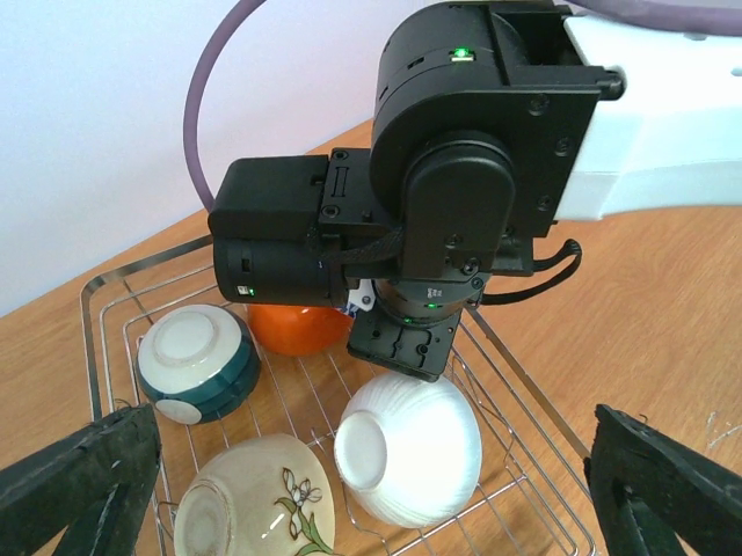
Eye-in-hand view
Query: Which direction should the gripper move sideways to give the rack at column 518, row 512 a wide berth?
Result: left
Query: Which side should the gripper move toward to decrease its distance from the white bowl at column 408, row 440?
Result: right
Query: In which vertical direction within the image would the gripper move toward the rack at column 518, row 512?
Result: down
